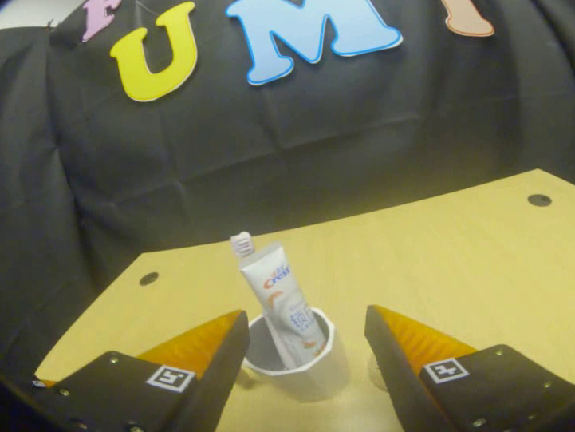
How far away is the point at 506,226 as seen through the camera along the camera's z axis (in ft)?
0.957

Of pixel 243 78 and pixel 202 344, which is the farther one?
pixel 243 78

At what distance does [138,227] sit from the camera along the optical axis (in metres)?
0.680

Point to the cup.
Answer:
[300,375]

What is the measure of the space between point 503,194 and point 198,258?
619 millimetres

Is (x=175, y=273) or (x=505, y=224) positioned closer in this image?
(x=505, y=224)

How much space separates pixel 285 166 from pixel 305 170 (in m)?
0.044

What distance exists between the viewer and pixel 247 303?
31.9 centimetres

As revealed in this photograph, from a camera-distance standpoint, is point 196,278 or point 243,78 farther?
point 243,78

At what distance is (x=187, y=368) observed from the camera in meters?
0.083

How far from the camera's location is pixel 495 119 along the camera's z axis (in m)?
0.410

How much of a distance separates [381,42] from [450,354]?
1.874ft

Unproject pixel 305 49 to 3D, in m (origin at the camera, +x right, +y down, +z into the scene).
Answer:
(0.035, -0.383, 0.434)

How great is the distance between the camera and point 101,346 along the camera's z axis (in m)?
0.262

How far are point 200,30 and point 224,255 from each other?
584mm

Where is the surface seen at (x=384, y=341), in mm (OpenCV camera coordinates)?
(48, 70, 109)

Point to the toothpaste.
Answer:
(283,307)

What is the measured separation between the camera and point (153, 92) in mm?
526

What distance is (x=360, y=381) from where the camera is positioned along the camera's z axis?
169 mm
